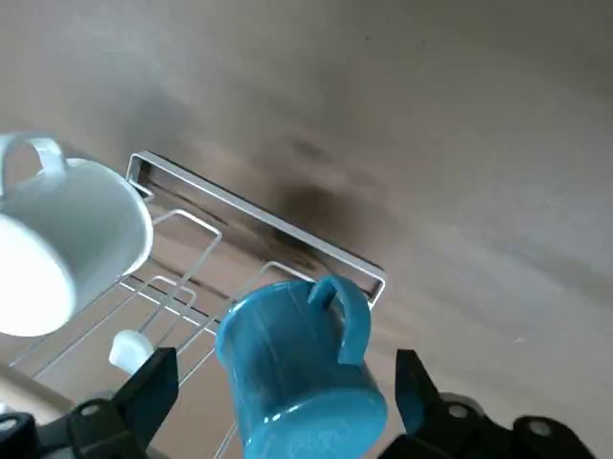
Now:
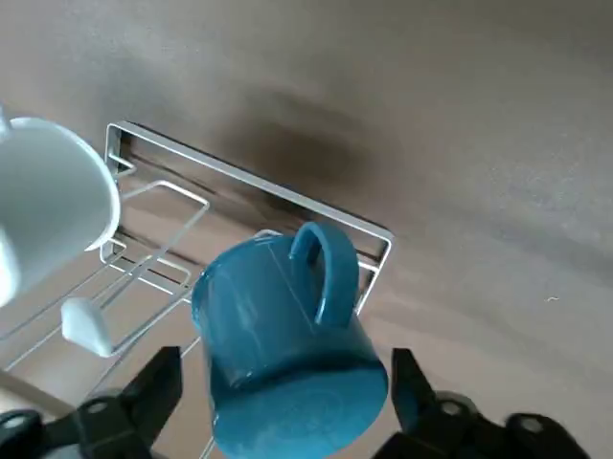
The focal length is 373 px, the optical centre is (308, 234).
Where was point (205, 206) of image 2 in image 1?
[218, 236]
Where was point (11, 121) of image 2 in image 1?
[67, 162]
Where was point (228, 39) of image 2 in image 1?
[253, 92]
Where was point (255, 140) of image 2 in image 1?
[268, 180]
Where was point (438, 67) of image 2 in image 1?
[435, 135]
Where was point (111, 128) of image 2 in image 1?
[135, 158]
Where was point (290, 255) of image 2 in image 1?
[309, 301]
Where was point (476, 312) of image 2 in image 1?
[456, 347]
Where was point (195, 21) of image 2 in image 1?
[225, 73]
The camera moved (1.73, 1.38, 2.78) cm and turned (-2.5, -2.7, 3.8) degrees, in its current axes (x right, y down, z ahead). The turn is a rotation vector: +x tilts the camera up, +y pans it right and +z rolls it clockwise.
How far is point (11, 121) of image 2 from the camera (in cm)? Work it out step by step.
In image 1: (67, 162)
Lens distortion: small
Corrected for the turn = (67, 162) rotated by (2.5, 2.7, -3.8) degrees = (85, 163)
Disparity in x = 85 − 11 = 74 px
Pixels from centre = 85 − 308 = -223 px
Depth = (focal length × move right − pixels from centre × move ahead) ÷ disparity = (373 × 1.73 − (-223) × 2.78) ÷ 74 = (645.29 − (-619.94)) ÷ 74 = 1265.23 ÷ 74 = 17.1 cm
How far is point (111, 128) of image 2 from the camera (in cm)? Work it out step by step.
In image 1: (135, 158)
Lens distortion: small
Corrected for the turn = (135, 158) rotated by (2.5, 2.7, -3.8) degrees = (149, 154)
Disparity in x = 149 − 111 = 38 px
Pixels from centre = 149 − 308 = -159 px
Depth = (focal length × move right − pixels from centre × move ahead) ÷ disparity = (373 × 1.73 − (-159) × 2.78) ÷ 38 = (645.29 − (-442.02)) ÷ 38 = 1087.31 ÷ 38 = 28.6 cm
